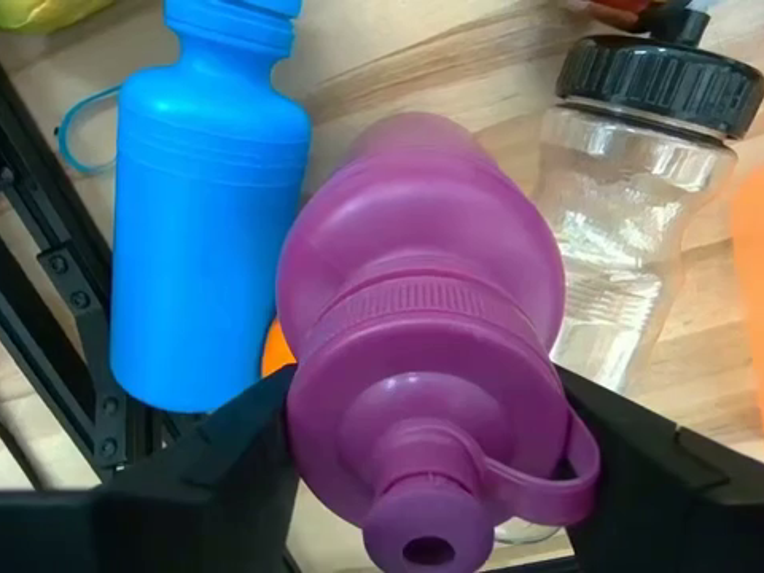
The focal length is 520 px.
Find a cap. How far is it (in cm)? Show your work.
Pixel: (677, 81)
Edges: (566, 58), (760, 104)
Apparent size = sqrt((760 - 566)**2 + (104 - 58)**2) = 199 px
Actual size ~ 6.3 cm
Distance from the camera = focal length * actual size / apparent size = 520 * 6.3 / 199 = 16.5 cm
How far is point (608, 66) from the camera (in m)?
0.17
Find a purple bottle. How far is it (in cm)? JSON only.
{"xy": [436, 428], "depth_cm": 7.6}
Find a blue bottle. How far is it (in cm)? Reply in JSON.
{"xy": [214, 144], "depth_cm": 18.1}
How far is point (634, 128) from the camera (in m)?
0.17
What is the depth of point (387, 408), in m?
0.08
